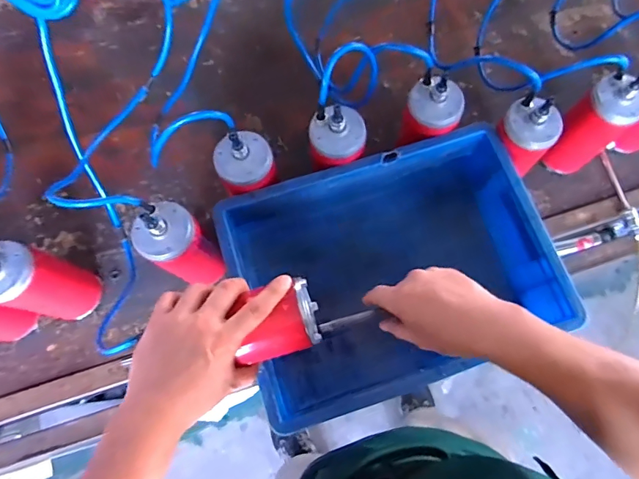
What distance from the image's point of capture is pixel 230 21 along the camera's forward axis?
0.821 meters

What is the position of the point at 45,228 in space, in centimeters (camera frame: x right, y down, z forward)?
(-44.5, -1.7, 71.2)

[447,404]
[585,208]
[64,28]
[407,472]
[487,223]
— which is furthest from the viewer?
[447,404]

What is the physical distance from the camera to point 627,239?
664mm

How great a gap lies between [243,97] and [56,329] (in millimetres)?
486

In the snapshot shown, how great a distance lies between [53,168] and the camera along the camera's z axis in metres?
0.725

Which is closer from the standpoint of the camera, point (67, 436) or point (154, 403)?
point (154, 403)

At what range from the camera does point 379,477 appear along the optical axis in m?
0.418

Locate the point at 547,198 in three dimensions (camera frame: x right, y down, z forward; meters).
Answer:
(0.388, -0.069, 0.704)

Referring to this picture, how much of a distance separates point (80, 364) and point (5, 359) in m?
0.113

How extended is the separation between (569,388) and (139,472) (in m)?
0.365

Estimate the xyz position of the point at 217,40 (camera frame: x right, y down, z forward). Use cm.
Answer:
(-19.1, -37.5, 80.8)

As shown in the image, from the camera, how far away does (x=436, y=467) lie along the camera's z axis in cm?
41.6

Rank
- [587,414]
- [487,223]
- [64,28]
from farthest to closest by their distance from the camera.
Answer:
[64,28] > [487,223] > [587,414]

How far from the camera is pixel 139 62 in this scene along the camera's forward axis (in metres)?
0.790

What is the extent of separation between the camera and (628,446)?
0.340m

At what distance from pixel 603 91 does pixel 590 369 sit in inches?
16.01

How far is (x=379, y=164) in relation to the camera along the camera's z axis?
57.3 centimetres

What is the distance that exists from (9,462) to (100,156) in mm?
471

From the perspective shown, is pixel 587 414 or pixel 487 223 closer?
pixel 587 414

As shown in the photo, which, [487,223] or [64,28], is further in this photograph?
[64,28]

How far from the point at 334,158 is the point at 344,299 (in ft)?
0.696

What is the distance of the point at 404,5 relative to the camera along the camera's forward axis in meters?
0.828
